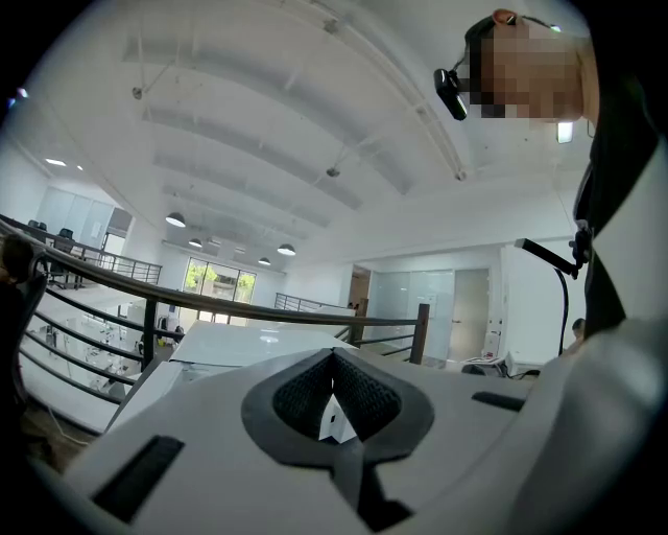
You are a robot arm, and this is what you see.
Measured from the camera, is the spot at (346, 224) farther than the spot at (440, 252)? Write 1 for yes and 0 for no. 1
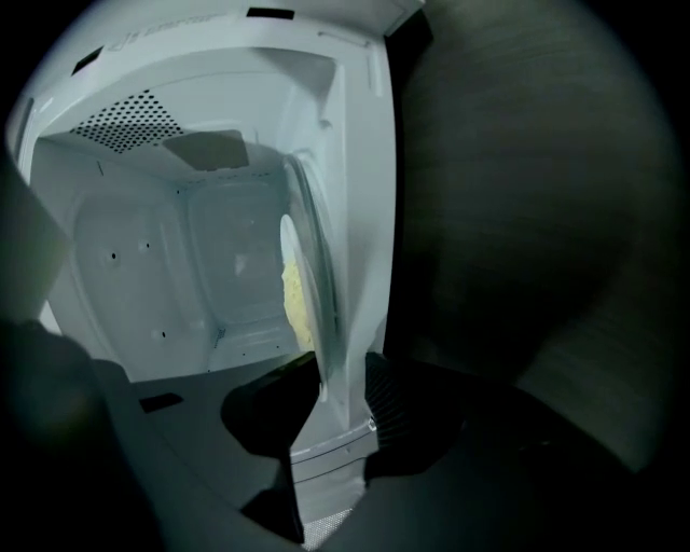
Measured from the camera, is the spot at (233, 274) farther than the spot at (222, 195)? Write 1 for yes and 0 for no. 1
